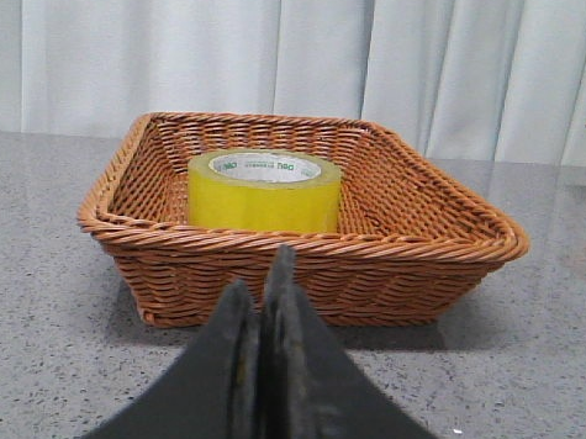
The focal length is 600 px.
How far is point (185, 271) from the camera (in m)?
0.307
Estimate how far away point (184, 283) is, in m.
0.312
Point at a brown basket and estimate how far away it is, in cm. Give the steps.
Position in the image: (420, 239)
Opposite edges: (79, 219), (510, 219)
Span in pixels = 510 − 79 = 431 px
Real span ≈ 23.9 cm
Depth = focal length × real span ÷ span in pixels = 600 × 23.9 ÷ 431 = 33.3 cm
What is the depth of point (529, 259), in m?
0.479
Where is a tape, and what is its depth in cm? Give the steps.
Position in the image: (241, 188)
Opposite edges: (189, 186), (338, 193)
Span in pixels = √((338 − 189)² + (193 − 186)²) = 149 px
Real span ≈ 10.3 cm
Depth = focal length × real span ÷ span in pixels = 600 × 10.3 ÷ 149 = 41.5 cm
